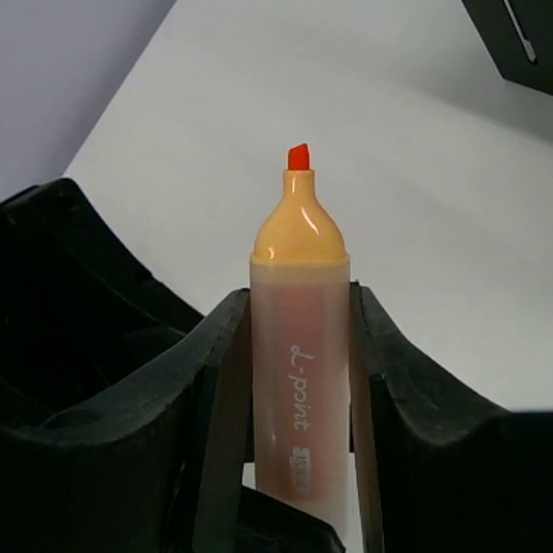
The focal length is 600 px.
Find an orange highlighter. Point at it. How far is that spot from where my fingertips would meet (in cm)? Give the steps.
Where the fingertips would meet: at (301, 303), depth ~ 14.9 cm
Orange highlighter: at (300, 262), depth ~ 13.6 cm
Ahead = object depth - fingertip depth = 13.6 - 14.9 = -1.3 cm
Right of the fingertips ~ 0.0 cm
Down from the fingertips ~ -1.1 cm
Total distance = sqrt(ahead**2 + right**2 + down**2) = sqrt((-1.3)**2 + 0.0**2 + (-1.1)**2) = 1.7 cm
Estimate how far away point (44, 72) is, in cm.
56.3
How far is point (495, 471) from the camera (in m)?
0.036
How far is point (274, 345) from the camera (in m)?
0.138
